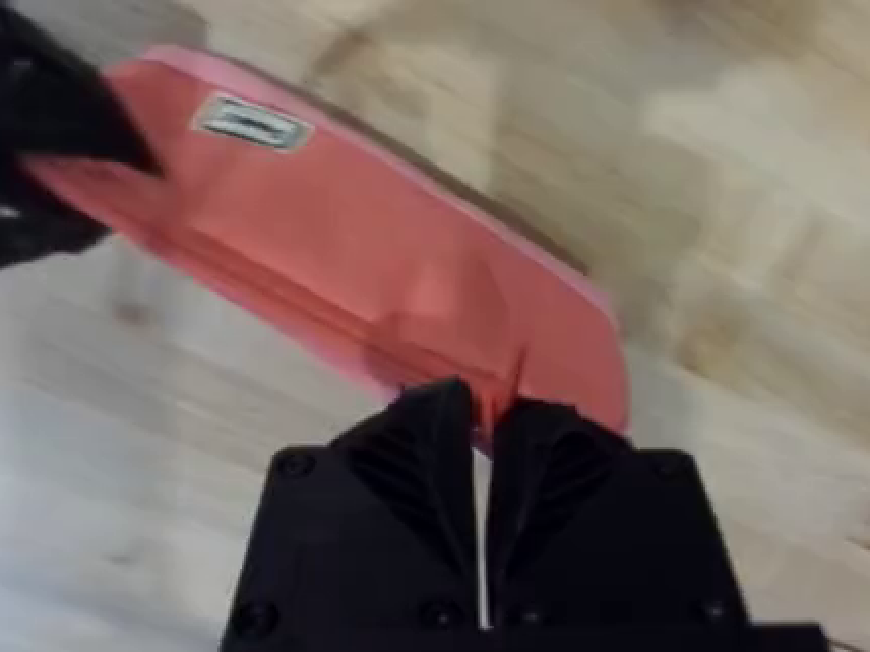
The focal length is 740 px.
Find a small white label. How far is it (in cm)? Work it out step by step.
Location: (236, 118)
Endpoints: (202, 107), (305, 139)
Size in pixels = sqrt((305 - 202)^2 + (139 - 107)^2) = 108 px
Real size: about 3.7 cm
Distance from the camera = focal length * real size / size in pixels = 740 * 3.7 / 108 = 25.4 cm
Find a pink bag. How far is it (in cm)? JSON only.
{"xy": [295, 216], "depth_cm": 23.6}
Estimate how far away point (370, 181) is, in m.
0.251
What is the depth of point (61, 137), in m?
0.204
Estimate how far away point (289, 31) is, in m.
0.289
